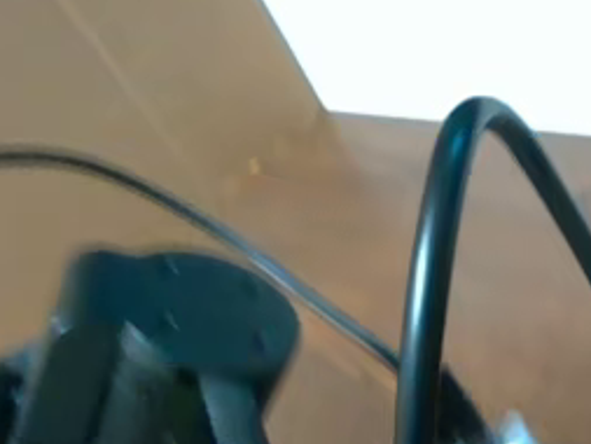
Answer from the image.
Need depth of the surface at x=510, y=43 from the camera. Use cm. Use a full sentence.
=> The surface at x=510, y=43 lies at roughly 75.3 cm from the camera.
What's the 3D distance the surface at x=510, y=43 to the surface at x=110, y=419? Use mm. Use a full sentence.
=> The direct distance between the surface at x=510, y=43 and the surface at x=110, y=419 works out to 643 mm.
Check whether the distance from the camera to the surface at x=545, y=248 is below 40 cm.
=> no
